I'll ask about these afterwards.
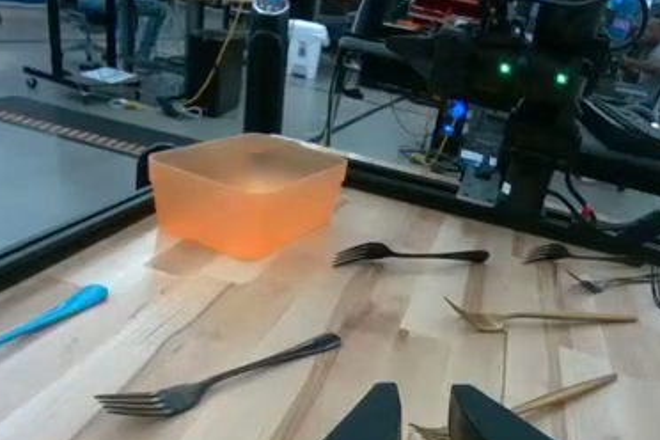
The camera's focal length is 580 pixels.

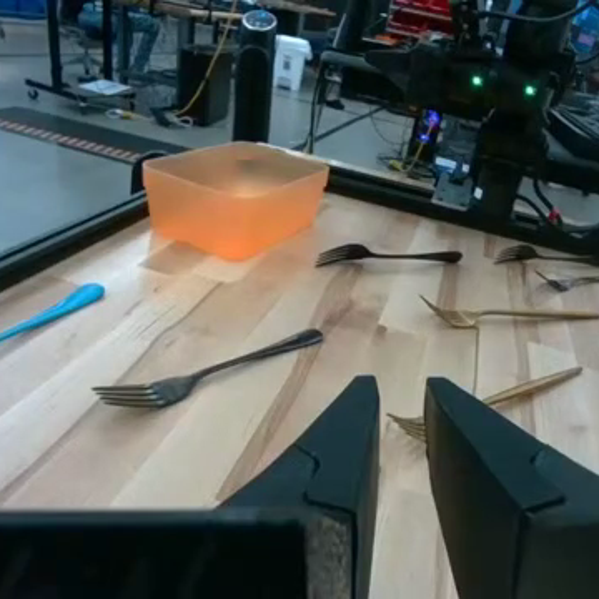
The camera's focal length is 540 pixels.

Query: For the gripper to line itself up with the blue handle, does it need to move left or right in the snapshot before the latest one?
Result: left
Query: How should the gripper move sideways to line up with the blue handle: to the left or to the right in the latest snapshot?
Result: left
